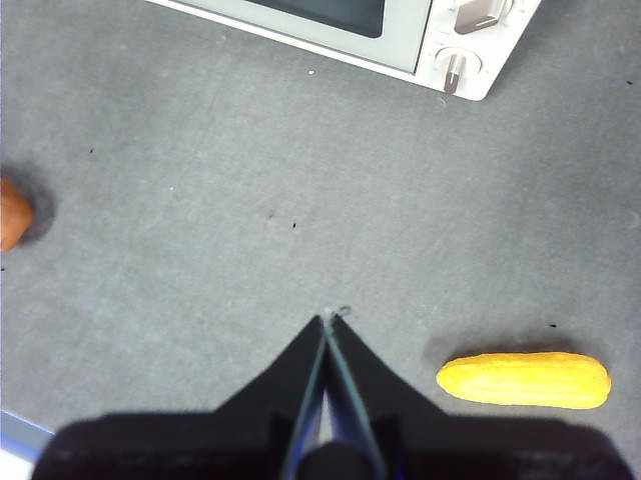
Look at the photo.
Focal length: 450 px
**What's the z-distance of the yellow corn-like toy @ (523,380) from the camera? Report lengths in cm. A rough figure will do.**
36 centimeters.

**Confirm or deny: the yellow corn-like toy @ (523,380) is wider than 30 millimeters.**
Yes.

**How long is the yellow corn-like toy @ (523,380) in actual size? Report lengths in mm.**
135 millimeters.

